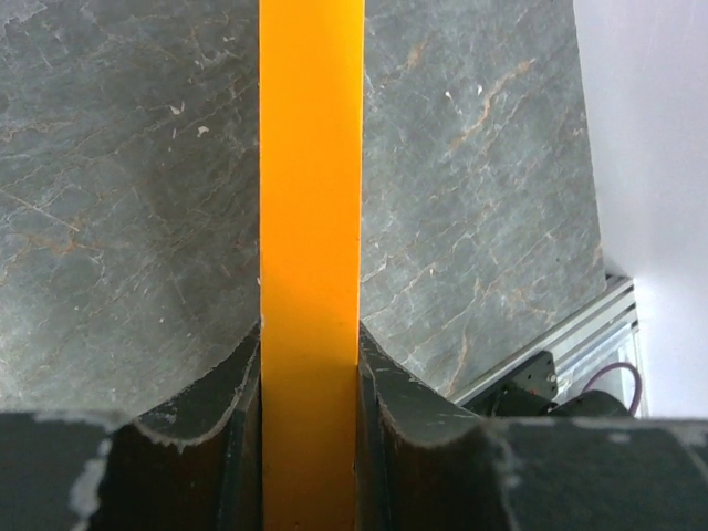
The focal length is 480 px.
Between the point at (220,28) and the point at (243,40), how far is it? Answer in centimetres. That's roughly 2.0 centimetres.
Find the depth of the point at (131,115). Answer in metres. Maybe 0.344 metres.
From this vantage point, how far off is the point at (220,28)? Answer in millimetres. Looks like 373 millimetres.
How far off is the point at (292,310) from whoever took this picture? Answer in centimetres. I'd say 8.8 centimetres.
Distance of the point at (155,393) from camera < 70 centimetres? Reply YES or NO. YES.
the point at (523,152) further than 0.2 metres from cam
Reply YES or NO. YES.
